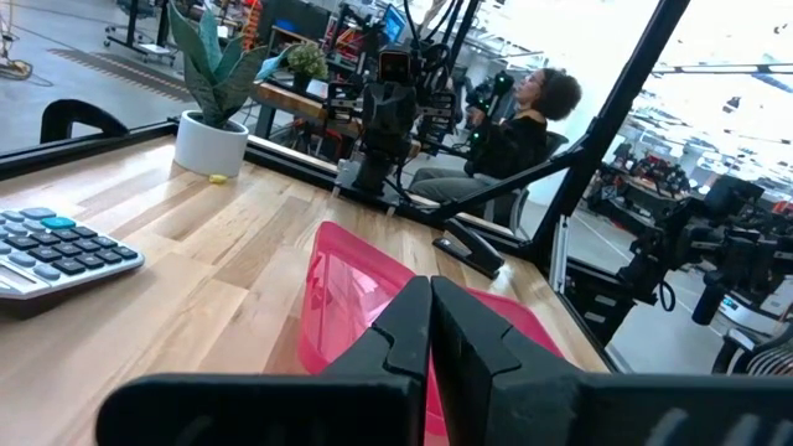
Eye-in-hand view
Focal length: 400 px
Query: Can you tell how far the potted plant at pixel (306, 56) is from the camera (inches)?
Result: 75.5 inches or so.
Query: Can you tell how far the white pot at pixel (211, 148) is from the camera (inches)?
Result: 24.0 inches or so.
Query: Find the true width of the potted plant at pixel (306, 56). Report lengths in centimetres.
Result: The potted plant at pixel (306, 56): about 17.0 centimetres.
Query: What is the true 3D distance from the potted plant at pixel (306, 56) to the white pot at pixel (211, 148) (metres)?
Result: The distance is about 1.489 metres.
